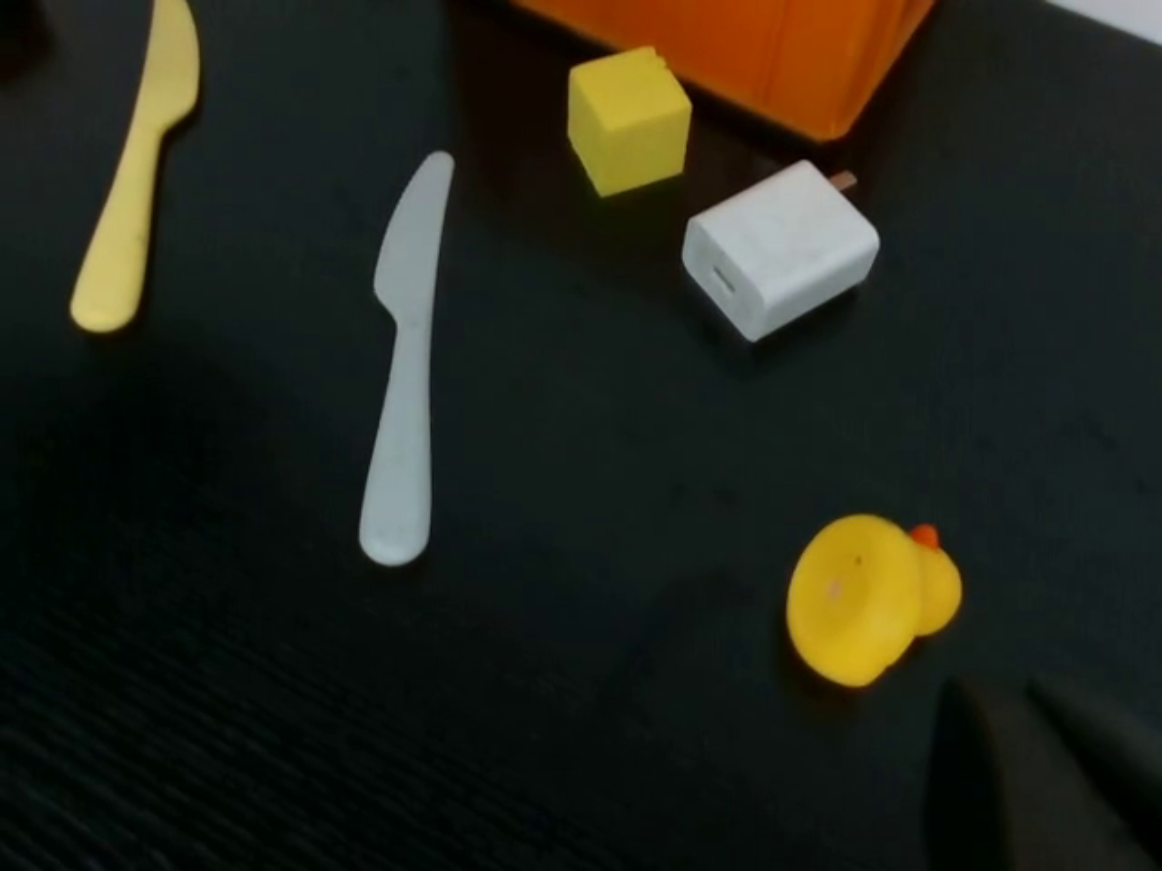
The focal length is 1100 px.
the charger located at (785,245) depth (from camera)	39.7 cm
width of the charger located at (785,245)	6.1 cm
